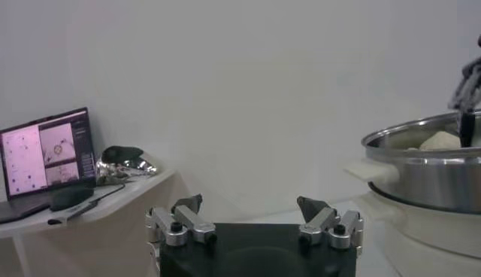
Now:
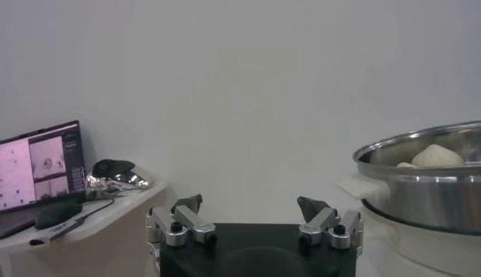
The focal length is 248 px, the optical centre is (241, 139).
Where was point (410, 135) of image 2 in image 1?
[418, 123]
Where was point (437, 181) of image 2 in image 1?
[445, 163]
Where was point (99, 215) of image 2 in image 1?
[111, 198]
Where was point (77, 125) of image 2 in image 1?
[86, 112]
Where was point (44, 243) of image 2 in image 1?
[62, 222]
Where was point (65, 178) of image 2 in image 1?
[74, 163]
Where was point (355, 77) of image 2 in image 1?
[363, 65]
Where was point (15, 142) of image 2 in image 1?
[25, 129]
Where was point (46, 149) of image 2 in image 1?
[55, 135]
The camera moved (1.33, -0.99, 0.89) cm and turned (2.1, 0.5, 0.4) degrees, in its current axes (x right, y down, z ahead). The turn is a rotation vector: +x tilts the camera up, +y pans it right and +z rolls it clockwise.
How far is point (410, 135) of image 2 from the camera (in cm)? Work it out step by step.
Same point in image 1: (418, 123)
Lens distortion: small
With the camera's turn undone = (418, 123) rotated by (-2.1, -0.5, -0.4) degrees = (414, 131)
Disparity in x = 414 - 410 = 4 px, too small to triangulate
Depth ≈ 46.1 cm
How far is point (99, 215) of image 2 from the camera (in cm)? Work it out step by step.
Same point in image 1: (111, 198)
Lens distortion: small
With the camera's turn undone = (111, 198) rotated by (-2.1, -0.5, -0.4) degrees = (107, 209)
Disparity in x = 107 - 99 = 8 px, too small to triangulate
Depth ≈ 51.8 cm
